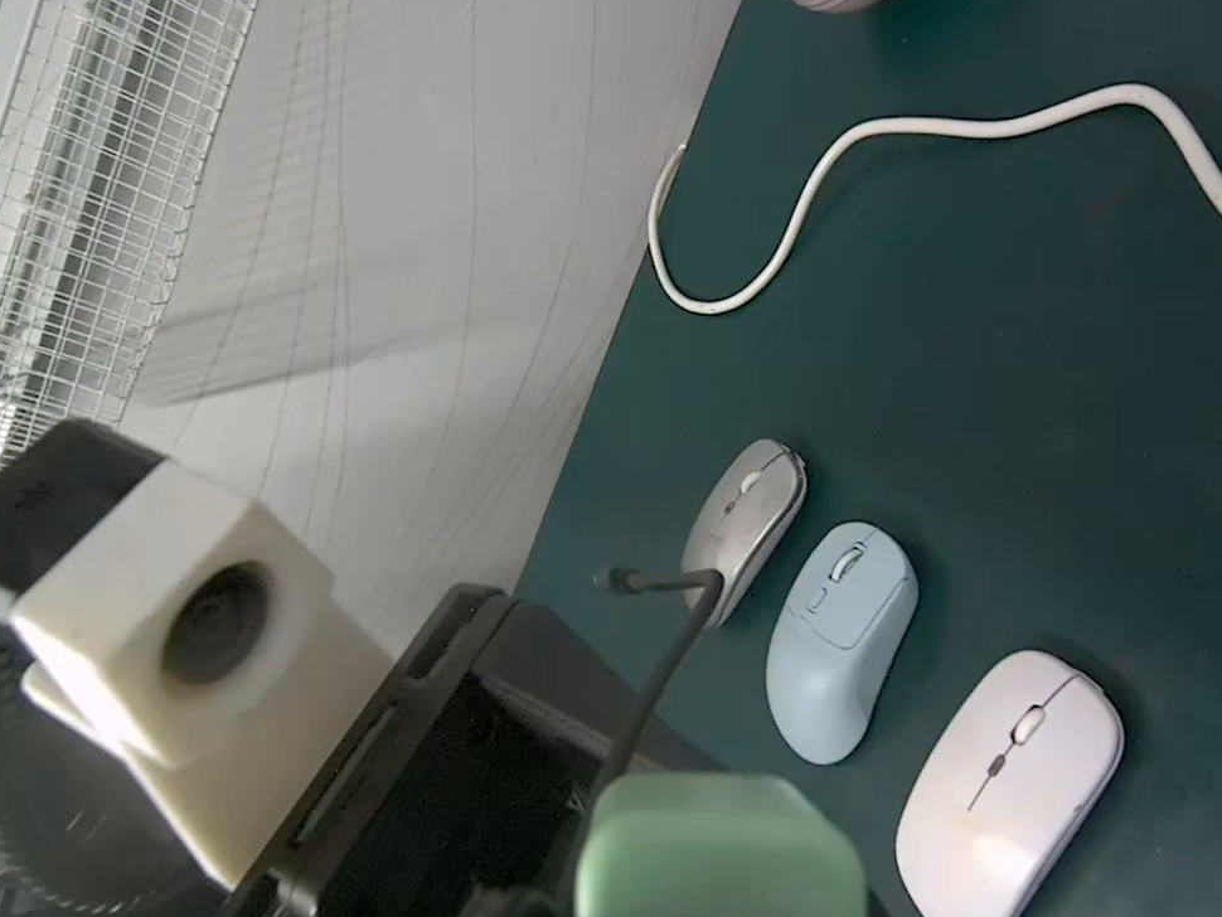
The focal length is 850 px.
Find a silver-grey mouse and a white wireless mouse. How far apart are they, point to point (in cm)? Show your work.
Silver-grey mouse: at (751, 505), depth ~ 48.1 cm
White wireless mouse: at (1021, 763), depth ~ 31.6 cm
Offset in the image plane ~ 11.5 cm
Depth offset = 48.1 - 31.6 = 16.5 cm
Straight-line distance = sqrt(offset in the image plane**2 + depth offset**2) = sqrt(11.5**2 + 16.5**2) = 20.1 cm
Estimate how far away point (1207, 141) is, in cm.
34.8
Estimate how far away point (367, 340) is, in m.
0.68
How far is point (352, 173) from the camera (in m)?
0.64
